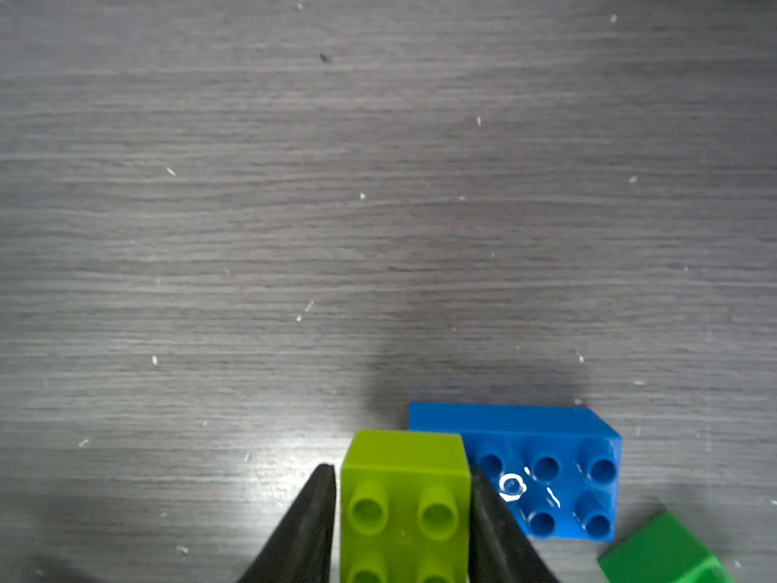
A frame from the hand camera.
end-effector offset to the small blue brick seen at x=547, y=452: Right by 40 mm, up by 8 mm, forward by 3 mm
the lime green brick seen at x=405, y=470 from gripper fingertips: 22 mm
